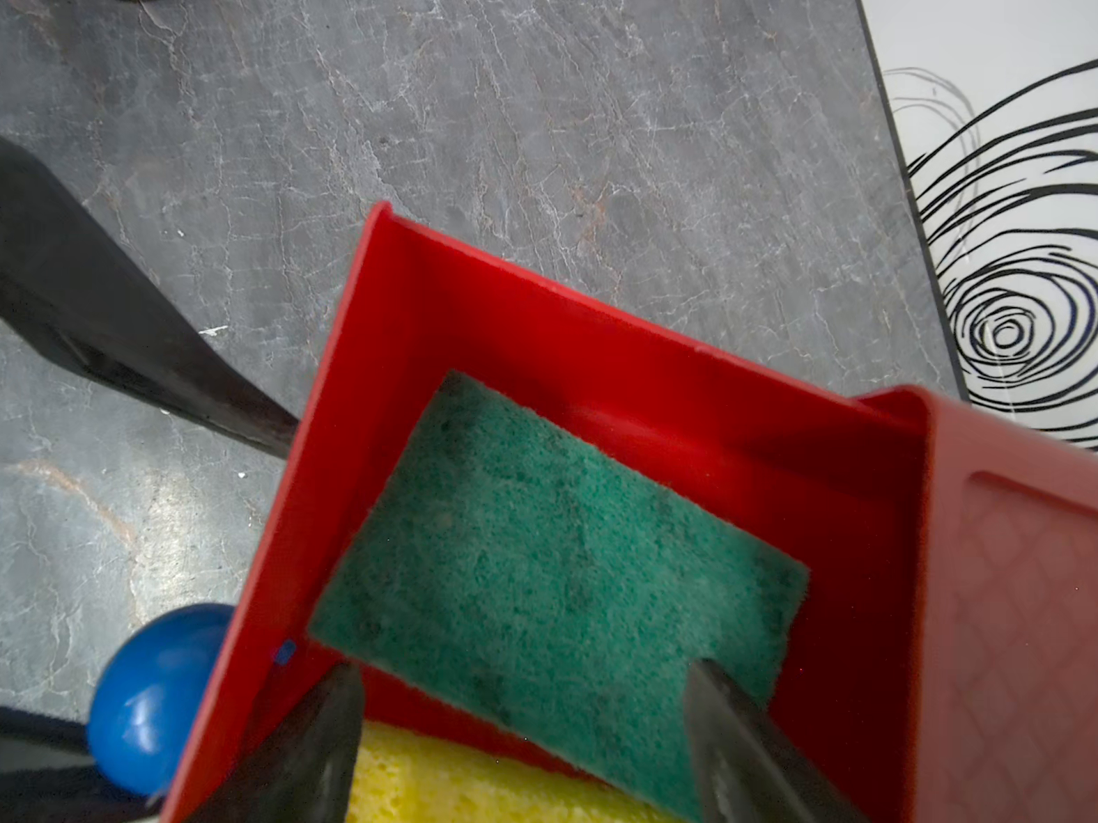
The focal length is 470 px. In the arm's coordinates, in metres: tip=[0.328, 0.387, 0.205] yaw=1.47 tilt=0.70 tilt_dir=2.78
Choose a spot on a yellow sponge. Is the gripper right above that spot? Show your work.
Yellow sponge: pixel (428, 785)
Where the gripper would land: (510, 654)
Error right in the image ≈ -0.019 m
Error up in the image ≈ -0.023 m
Image right, in the arm's axes = (cos(yaw), sin(yaw)) = (cos(1.47), sin(1.47)) = (0.101, 0.995)
Image up, in the arm's axes = (-sin(yaw), cos(yaw)) = (-0.995, 0.101)
Move = error right × image right + error up × image up = -0.019 × (0.101, 0.995) + (-0.023) × (-0.995, 0.101) = (0.021, -0.021) m
Target = tip + move = (0.328, 0.387) + (0.021, -0.021) = (0.349, 0.366) m
Length of the move = √(0.021² + (-0.021)²) = 0.030 m
Lined up (within 0.02 m)? 0.030 ≥ 0.02, so no
